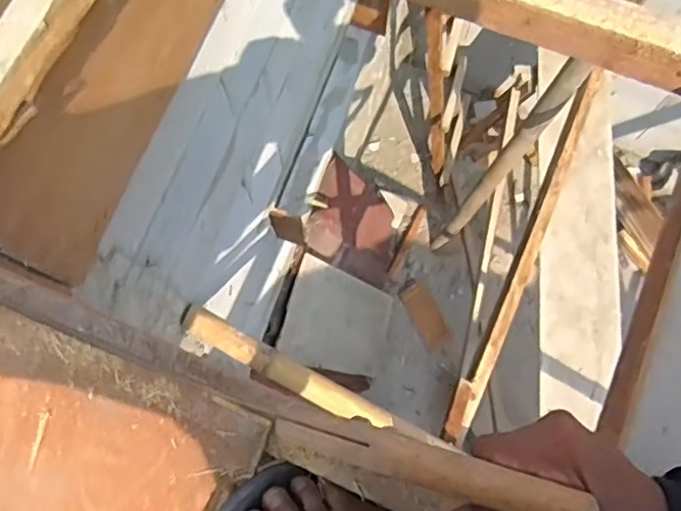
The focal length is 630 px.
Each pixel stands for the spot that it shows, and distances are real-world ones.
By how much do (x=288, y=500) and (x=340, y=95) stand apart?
2.590m

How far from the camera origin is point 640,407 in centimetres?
46.1

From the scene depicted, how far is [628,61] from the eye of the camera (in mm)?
585

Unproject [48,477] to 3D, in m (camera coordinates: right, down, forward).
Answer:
(-0.204, 0.154, 0.461)

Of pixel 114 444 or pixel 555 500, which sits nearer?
pixel 555 500

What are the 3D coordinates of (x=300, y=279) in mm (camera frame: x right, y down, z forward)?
(-183, 103, 2967)

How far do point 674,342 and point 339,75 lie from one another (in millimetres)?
2470

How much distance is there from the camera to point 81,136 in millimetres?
794

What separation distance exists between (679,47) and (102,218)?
0.778 meters

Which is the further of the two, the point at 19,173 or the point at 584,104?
the point at 584,104

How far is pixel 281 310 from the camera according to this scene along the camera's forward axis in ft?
9.520

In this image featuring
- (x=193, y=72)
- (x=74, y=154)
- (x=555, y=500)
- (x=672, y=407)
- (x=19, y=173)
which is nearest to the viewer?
(x=555, y=500)

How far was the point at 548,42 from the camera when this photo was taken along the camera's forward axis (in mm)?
612

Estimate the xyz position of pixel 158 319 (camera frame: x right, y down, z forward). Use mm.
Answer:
(-386, 131, 1366)

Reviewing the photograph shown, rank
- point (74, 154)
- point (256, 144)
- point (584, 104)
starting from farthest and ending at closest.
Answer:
point (584, 104) → point (256, 144) → point (74, 154)

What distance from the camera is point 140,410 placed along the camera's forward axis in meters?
0.470

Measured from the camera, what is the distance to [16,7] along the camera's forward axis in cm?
57.0

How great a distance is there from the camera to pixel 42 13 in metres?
0.574

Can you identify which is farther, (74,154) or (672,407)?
(74,154)

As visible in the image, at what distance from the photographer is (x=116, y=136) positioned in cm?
89.1

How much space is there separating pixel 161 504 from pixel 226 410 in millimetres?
74

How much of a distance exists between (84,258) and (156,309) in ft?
1.397

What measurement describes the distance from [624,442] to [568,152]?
150.1 cm
